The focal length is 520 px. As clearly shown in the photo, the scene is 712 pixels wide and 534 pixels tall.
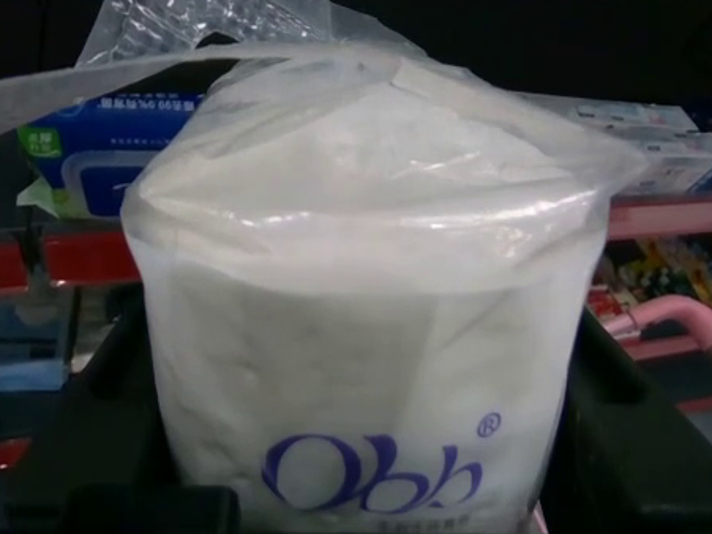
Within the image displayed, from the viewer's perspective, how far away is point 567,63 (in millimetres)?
727

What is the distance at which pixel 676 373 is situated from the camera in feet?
3.813

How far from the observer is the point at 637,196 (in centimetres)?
54.1

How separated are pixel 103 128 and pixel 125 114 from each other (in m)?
0.015

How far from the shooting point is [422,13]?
63.8 centimetres

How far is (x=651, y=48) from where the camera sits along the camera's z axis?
2.617 ft

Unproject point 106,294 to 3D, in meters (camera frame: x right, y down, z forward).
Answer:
(-0.346, 0.038, 0.688)

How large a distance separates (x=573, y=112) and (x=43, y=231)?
0.460 m

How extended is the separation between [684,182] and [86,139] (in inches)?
21.27

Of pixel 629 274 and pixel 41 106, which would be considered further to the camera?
pixel 629 274

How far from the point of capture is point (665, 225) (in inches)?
22.35

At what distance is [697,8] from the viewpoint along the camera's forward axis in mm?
778

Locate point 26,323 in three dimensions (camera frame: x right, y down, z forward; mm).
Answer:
(-438, 75, 647)

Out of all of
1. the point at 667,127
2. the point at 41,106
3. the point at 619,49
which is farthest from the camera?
the point at 619,49

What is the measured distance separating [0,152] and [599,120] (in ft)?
1.699

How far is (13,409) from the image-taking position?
2.073 feet

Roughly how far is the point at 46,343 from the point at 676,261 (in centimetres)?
113.4

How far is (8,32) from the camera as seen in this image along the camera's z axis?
45.4cm

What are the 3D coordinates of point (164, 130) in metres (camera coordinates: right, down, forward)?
(-0.113, -0.080, 0.295)

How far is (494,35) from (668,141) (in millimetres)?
273

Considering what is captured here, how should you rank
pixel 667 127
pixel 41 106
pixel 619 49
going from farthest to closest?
pixel 619 49, pixel 667 127, pixel 41 106

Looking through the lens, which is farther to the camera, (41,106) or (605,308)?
(605,308)

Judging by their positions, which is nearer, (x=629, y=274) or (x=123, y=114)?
(x=123, y=114)
